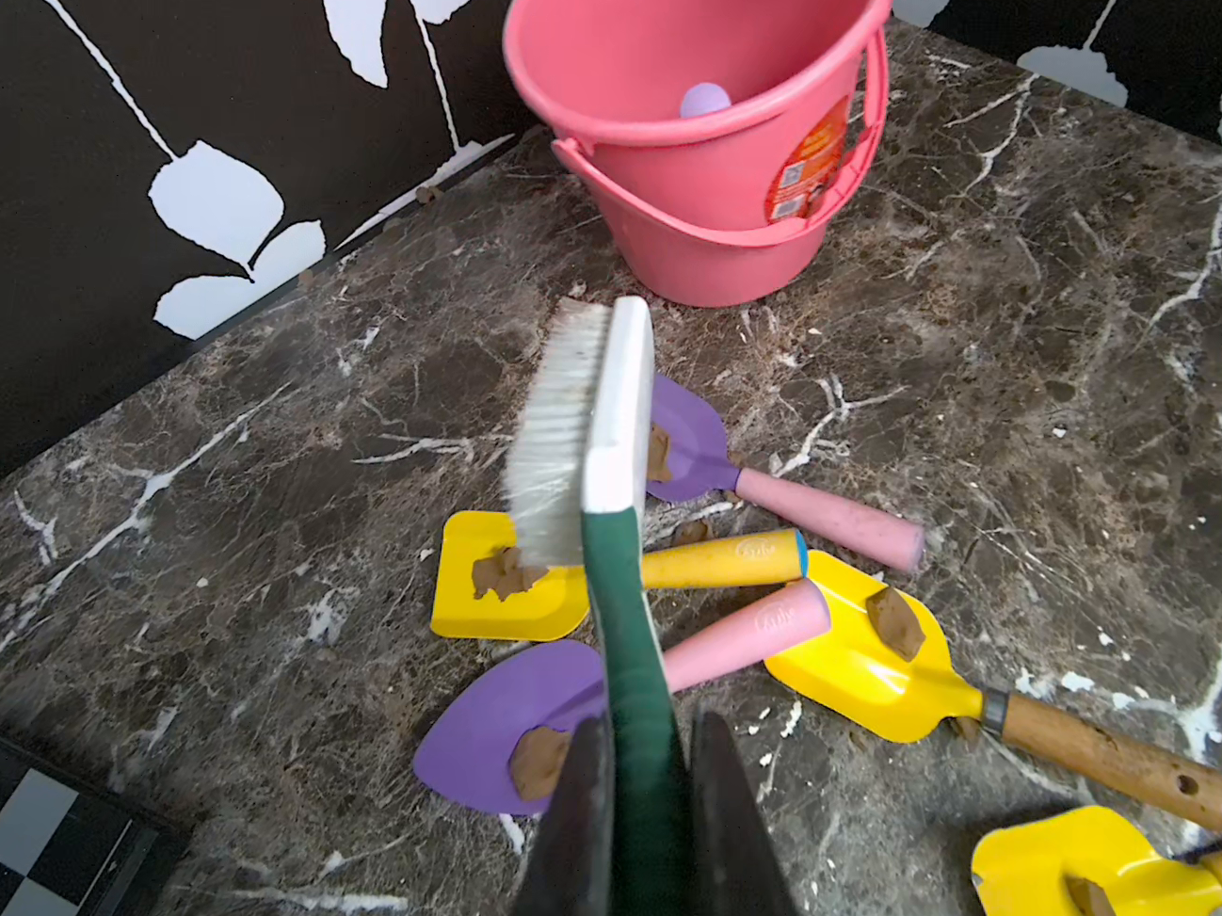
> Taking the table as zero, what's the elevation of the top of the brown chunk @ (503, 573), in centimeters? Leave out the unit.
1.5
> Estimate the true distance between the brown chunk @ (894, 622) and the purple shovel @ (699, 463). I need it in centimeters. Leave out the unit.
13.3
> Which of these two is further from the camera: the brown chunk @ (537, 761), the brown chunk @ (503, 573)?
brown chunk @ (503, 573)
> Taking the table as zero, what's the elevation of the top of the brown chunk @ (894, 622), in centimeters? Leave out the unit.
1.8
